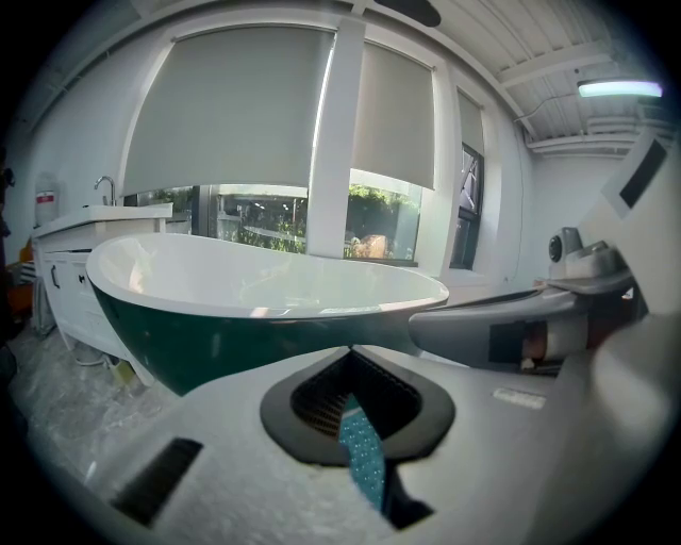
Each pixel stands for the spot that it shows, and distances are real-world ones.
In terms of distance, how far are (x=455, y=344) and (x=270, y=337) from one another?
0.249 m

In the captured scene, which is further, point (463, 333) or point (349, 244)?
point (349, 244)

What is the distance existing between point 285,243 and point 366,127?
1081mm

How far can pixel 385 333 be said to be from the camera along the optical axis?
14.10 inches

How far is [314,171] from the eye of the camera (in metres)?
0.807

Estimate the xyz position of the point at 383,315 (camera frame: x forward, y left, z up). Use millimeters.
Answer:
(341, -87, -98)

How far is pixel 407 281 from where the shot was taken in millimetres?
818

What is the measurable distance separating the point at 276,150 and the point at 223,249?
67.8 centimetres

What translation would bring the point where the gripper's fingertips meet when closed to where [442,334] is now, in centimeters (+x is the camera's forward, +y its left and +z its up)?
(-2.4, -5.2, 1.5)

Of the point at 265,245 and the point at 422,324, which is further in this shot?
the point at 265,245

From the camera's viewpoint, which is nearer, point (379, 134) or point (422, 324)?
point (422, 324)

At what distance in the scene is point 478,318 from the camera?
67 millimetres

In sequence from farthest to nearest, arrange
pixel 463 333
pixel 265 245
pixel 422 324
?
pixel 265 245
pixel 422 324
pixel 463 333

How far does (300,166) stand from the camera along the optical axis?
2.901 feet

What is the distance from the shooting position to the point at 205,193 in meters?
0.832

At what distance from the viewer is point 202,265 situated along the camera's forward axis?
23.77 inches

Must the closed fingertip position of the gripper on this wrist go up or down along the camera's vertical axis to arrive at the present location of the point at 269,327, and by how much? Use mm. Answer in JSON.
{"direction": "down", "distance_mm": 34}

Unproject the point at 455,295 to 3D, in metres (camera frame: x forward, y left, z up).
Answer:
(1.337, -1.062, -0.229)

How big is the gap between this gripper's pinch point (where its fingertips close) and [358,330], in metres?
0.217

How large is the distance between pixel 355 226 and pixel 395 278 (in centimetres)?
61.7

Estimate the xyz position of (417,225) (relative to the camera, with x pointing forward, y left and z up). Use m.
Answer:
(1.409, -0.696, 0.438)

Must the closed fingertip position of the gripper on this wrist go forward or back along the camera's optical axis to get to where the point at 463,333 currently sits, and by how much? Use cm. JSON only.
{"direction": "back", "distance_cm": 3.7}

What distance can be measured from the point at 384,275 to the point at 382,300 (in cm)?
14.6

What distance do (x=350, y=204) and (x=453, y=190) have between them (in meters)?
0.823

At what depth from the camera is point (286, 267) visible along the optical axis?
0.812 metres

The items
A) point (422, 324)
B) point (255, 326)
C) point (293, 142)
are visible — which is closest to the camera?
point (422, 324)

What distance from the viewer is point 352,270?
2.982ft
